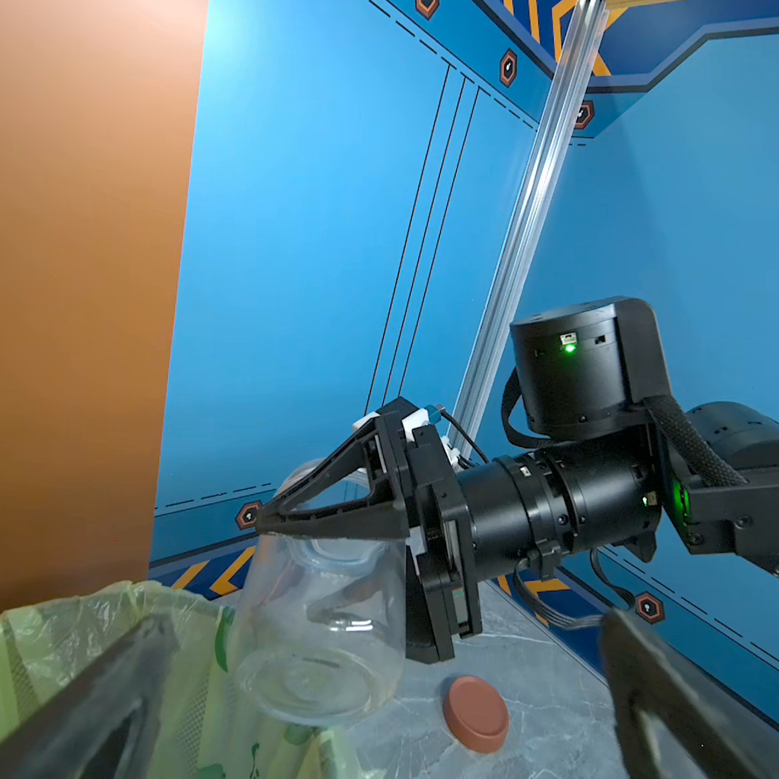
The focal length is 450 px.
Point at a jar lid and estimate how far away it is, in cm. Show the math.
Location: (477, 716)
Endpoints: (454, 736), (498, 693)
Size in the image = √((498 - 454)² + (736 - 693)²) = 62 px
Real size ≈ 7.9 cm
Depth = focal length · real size / size in the image = 450 · 7.9 / 62 = 57.3 cm
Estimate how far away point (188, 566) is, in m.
0.617
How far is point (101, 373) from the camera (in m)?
0.453
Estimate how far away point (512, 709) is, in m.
0.599
